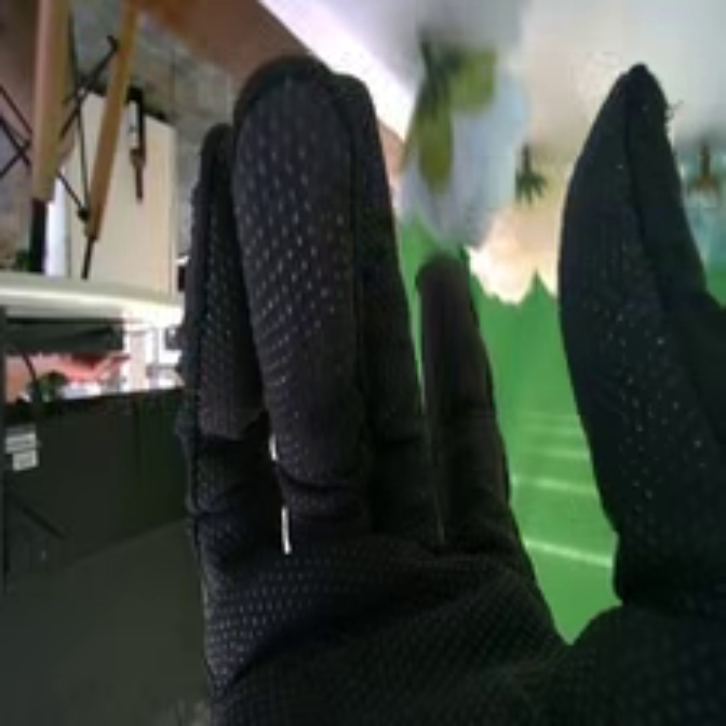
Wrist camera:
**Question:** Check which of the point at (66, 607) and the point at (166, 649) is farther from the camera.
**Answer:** the point at (166, 649)

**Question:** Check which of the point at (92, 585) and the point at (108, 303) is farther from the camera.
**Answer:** the point at (92, 585)

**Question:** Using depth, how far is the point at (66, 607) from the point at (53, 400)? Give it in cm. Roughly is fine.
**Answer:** 20 cm

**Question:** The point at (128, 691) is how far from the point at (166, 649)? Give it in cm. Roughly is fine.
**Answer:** 7 cm

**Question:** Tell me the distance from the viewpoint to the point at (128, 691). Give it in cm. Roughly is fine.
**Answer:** 66 cm

